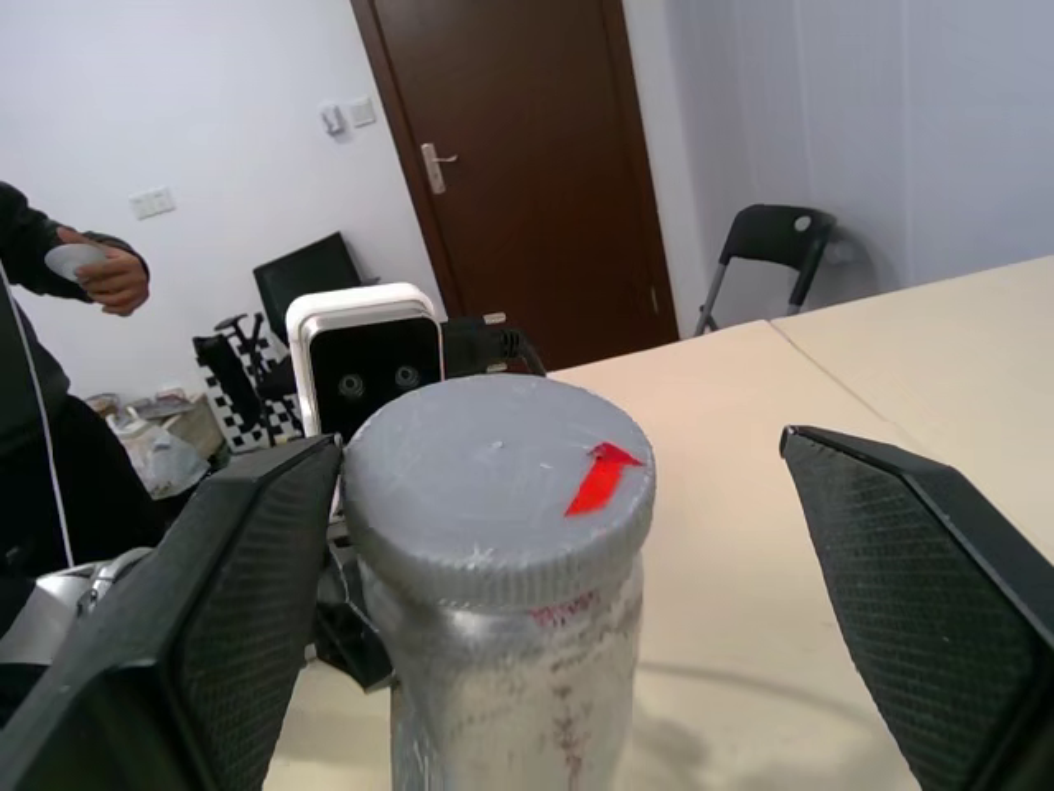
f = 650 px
how wide would u say the grey lid is
In millimeters, please.
44 mm.

